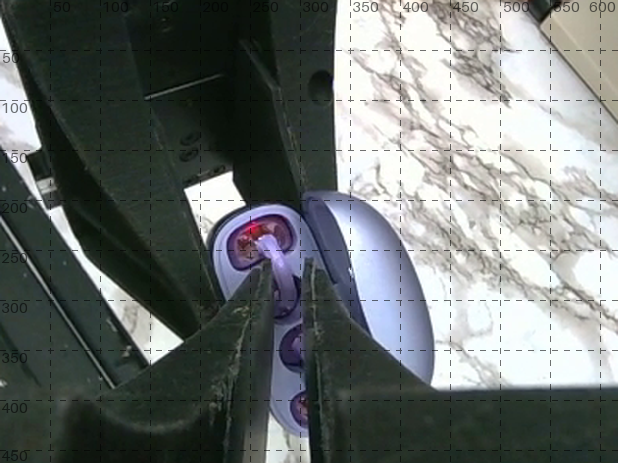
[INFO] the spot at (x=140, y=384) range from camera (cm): 8.3
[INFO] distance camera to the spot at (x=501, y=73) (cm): 55.9
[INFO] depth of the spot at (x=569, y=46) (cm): 54.8
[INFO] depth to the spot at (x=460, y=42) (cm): 56.5
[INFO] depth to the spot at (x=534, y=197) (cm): 53.1
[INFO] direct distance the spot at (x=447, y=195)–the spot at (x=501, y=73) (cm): 13.1
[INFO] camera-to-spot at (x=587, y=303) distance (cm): 51.1
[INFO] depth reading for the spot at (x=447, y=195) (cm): 52.7
